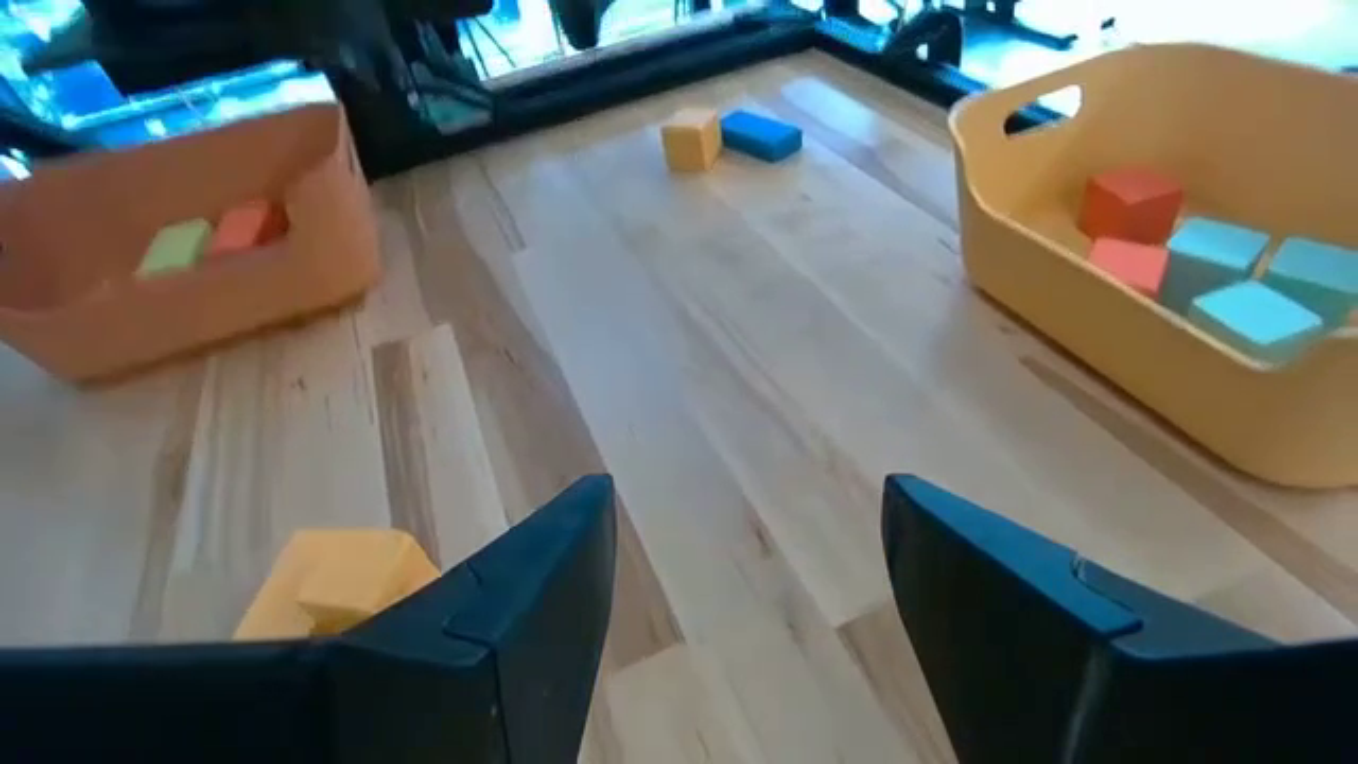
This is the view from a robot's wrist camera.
Along the image's horizontal, which way should someone push the tan-orange block located at 690,134 to move it toward the red block located at 251,223, right or left?
Left.
Should someone behind the camera, looking the same way, grab the red block located at 251,223 with their left or right hand if they want to reach across their body?
Right.
Going by the picture, should the green block located at 177,245 be shifted left or right to make it less off-centre?
Right.
If you guide a person facing the camera toward the orange block located at 1134,198 by clock directions, with 12 straight ahead, is it closer to 3 o'clock or 9 o'clock?
9 o'clock.
